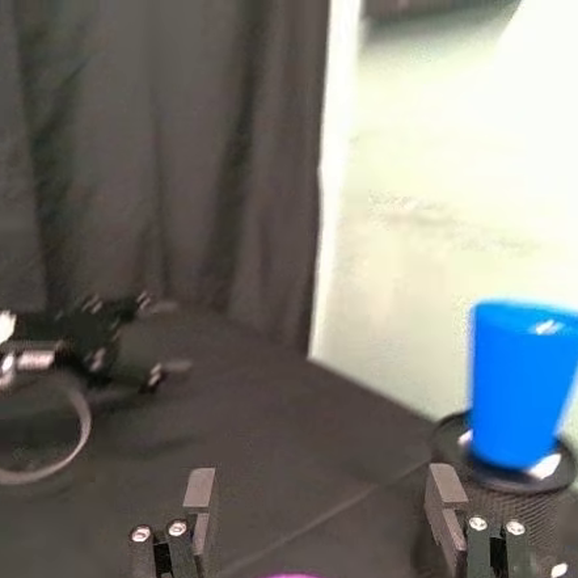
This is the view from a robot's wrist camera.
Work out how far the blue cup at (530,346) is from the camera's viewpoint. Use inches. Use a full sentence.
Seen from the camera, the blue cup at (530,346) lies at a depth of 9.8 inches.
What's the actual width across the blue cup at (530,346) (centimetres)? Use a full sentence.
In reality, the blue cup at (530,346) is 4.9 centimetres wide.
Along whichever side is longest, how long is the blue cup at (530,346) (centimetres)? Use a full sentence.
At its longest, the blue cup at (530,346) measures roughly 9.2 centimetres.
